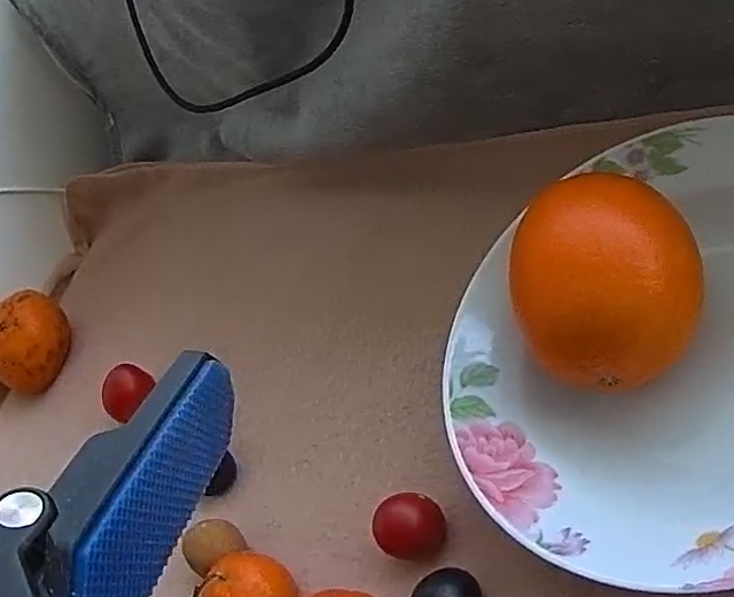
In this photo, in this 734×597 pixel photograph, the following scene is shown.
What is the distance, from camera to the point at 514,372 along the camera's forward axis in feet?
0.823

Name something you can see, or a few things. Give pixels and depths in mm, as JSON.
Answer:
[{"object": "large orange", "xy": [604, 280], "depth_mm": 201}]

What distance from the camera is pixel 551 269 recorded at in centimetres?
21.1

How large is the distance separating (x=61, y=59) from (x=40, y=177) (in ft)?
0.309

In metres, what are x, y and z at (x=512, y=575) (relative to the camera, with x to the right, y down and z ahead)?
(0.045, 0.096, 0.225)

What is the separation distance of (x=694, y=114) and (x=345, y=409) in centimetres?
19.8

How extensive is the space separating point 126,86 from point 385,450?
34.6 cm

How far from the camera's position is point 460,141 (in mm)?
345

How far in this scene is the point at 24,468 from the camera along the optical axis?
1.384ft

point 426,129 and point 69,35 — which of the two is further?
point 69,35

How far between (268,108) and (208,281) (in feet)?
0.362

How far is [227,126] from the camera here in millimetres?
462

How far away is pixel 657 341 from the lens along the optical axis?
0.201 m

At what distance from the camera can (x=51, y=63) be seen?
51.0cm

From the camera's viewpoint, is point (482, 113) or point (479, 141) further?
point (479, 141)

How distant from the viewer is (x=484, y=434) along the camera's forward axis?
235 mm

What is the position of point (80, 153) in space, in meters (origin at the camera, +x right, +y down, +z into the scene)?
(-0.239, -0.109, 0.543)

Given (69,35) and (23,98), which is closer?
(69,35)
